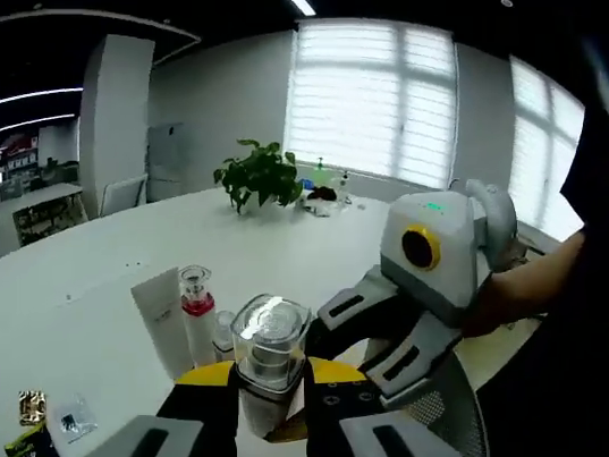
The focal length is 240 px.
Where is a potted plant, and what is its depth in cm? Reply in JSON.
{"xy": [265, 175], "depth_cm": 94.5}
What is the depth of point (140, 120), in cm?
238.0
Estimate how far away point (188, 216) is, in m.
1.037
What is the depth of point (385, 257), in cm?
15.4
